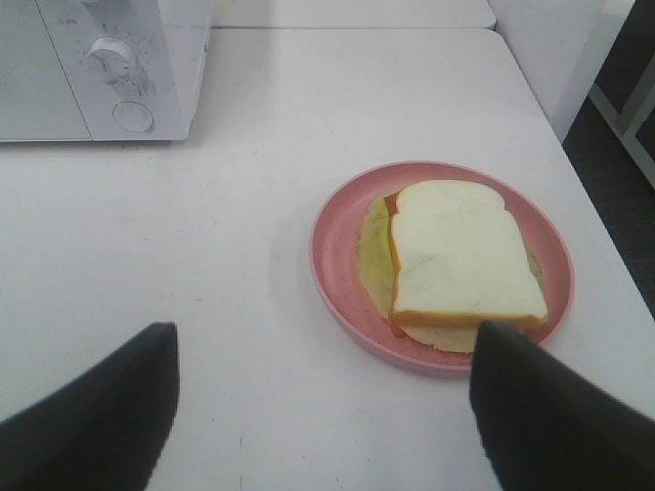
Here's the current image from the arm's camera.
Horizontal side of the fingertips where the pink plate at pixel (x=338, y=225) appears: right
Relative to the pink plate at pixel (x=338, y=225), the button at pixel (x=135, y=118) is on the left in the image.
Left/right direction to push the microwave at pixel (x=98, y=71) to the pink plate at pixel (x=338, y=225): right.
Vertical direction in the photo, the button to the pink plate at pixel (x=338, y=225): down.
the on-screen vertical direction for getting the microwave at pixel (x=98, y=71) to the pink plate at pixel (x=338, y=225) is down
